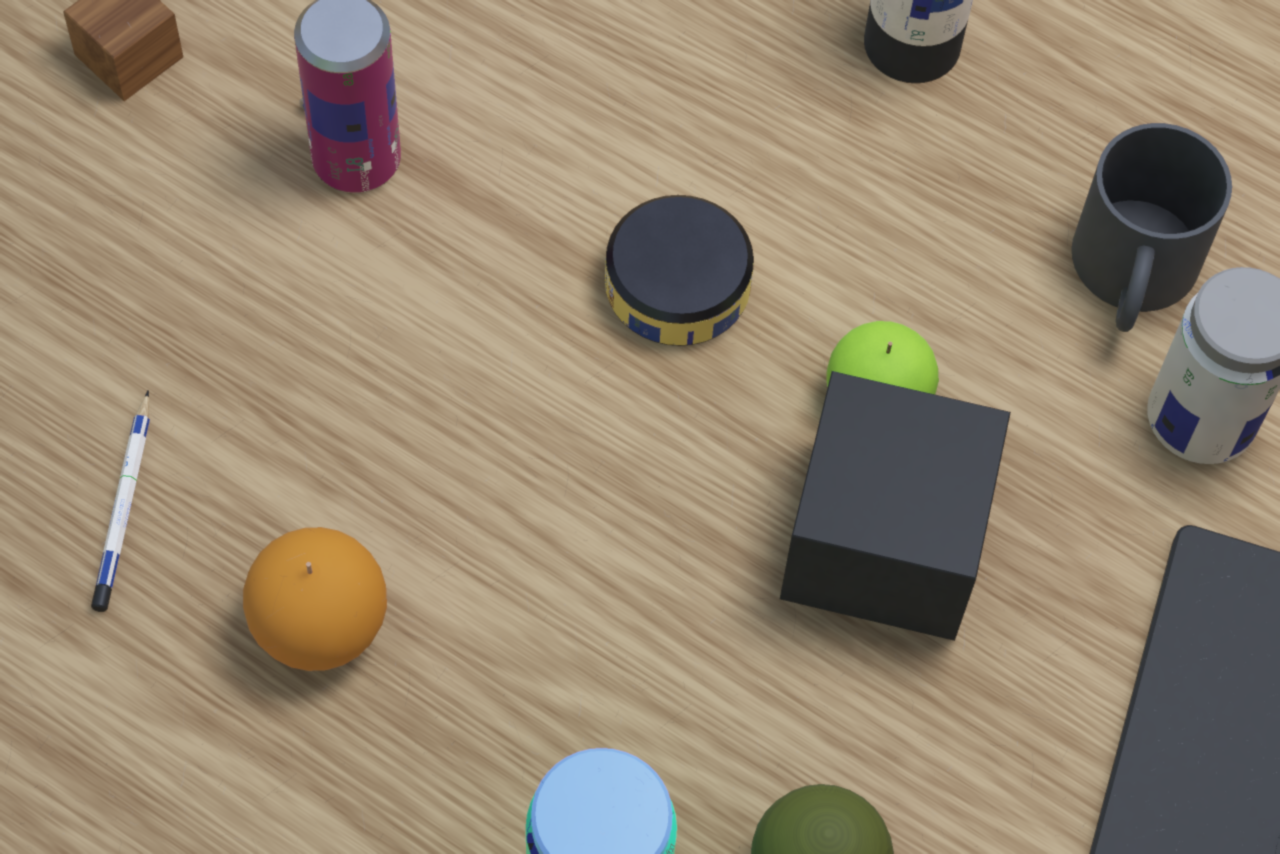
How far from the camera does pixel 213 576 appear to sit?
151.3cm

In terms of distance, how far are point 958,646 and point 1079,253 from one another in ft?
0.83

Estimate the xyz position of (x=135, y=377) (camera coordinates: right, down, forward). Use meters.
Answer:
(-0.287, -0.028, 1.567)

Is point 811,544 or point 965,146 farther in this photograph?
point 965,146

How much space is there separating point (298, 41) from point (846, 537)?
1.336 ft

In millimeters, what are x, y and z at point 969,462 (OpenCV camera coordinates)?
(175, 19, 1463)

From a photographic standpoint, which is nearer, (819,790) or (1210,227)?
(819,790)

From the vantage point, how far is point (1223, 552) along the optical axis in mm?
1524

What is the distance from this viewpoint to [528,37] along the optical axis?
1680 mm

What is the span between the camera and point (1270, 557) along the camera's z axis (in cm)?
152.4

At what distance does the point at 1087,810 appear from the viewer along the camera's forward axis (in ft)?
4.81

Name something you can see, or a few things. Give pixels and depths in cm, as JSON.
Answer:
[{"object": "mug", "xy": [1155, 198], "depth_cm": 162.9}, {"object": "jar", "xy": [1220, 368], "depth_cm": 146.9}]

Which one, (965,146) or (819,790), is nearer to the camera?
(819,790)

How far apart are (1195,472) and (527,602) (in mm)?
386

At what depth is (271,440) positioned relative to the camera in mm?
1551

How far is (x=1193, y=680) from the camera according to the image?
4.887 ft

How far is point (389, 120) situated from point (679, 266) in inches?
7.32

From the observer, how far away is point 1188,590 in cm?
151.3
